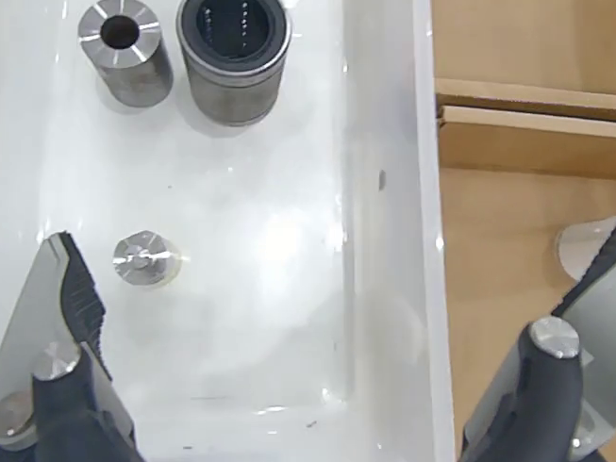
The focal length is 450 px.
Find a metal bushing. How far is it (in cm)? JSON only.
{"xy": [234, 30], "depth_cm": 22.4}
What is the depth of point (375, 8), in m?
0.247
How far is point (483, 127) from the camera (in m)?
0.226
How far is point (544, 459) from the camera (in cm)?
6.9
